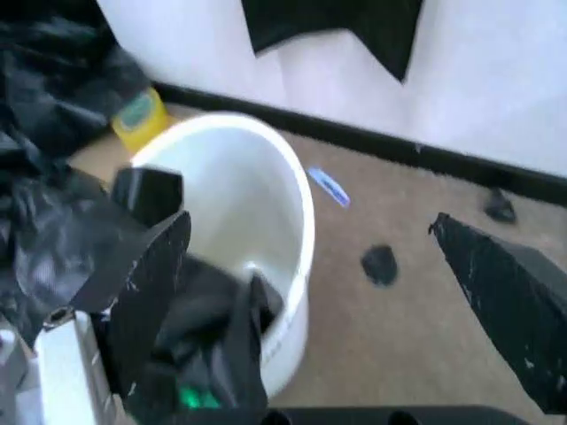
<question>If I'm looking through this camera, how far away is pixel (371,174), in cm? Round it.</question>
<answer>Close to 62 centimeters.</answer>
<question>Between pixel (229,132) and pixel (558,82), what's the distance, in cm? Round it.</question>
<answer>I get 46 centimeters.</answer>
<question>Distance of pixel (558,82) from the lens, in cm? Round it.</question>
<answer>Estimated at 40 centimeters.</answer>
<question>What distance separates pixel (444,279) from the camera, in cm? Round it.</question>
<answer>50 centimeters from the camera.</answer>
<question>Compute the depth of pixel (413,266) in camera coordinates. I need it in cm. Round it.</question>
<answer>Around 52 centimeters.</answer>
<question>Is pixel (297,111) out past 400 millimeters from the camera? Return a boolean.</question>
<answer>True</answer>
